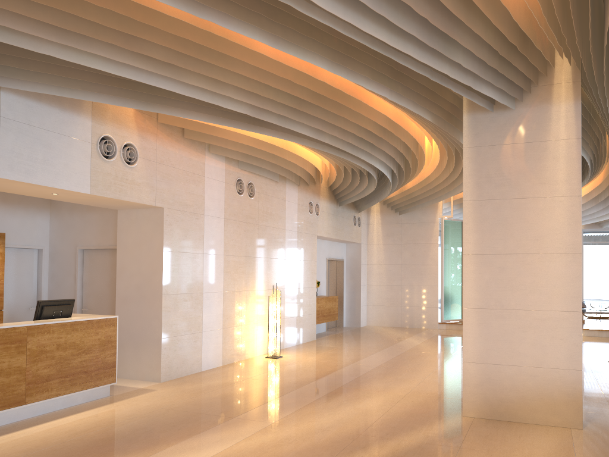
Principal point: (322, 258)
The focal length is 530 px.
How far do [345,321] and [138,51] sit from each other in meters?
12.5

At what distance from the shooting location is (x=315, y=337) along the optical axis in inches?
516

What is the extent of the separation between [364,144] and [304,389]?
3826 millimetres

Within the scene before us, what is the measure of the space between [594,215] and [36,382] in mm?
17122

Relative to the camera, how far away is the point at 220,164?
9253 mm

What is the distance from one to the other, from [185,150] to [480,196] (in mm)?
4701

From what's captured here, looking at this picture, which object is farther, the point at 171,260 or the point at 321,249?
the point at 321,249

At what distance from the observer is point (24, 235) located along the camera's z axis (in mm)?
8620

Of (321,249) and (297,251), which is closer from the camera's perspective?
(297,251)

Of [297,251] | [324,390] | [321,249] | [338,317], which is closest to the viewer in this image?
[324,390]

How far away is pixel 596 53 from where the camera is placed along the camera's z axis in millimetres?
5616

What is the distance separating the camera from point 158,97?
6.14 meters

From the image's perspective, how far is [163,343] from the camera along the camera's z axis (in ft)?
25.8

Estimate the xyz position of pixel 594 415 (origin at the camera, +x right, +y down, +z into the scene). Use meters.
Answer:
(3.19, 1.84, 6.19)

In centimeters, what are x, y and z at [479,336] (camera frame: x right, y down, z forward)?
(179, 89, 606)

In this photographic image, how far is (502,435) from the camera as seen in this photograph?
5.37 metres

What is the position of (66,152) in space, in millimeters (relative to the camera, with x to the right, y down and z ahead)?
(-3044, -1272, 6276)

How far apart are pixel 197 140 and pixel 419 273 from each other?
958cm

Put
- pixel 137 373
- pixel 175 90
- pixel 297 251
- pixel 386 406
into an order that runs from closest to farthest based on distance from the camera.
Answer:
pixel 175 90 < pixel 386 406 < pixel 137 373 < pixel 297 251

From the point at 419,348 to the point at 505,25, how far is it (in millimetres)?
8049

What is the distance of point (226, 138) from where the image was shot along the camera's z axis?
8661 millimetres

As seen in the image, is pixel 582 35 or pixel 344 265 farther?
pixel 344 265

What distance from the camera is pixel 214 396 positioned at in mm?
6966
